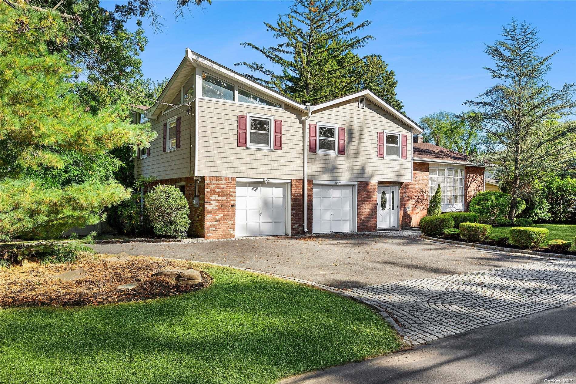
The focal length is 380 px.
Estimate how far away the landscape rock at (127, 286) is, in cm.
665.2
